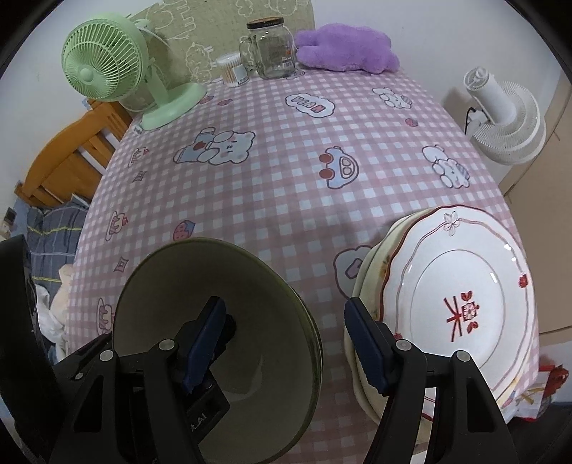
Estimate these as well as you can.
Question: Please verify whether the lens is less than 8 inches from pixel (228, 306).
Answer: yes

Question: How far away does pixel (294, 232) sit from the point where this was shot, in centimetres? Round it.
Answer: 22

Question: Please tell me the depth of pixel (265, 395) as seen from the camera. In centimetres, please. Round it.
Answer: 11

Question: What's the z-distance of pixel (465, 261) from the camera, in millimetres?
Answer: 149

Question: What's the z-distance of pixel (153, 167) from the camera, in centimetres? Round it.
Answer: 31

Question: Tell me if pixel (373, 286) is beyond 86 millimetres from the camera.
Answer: yes

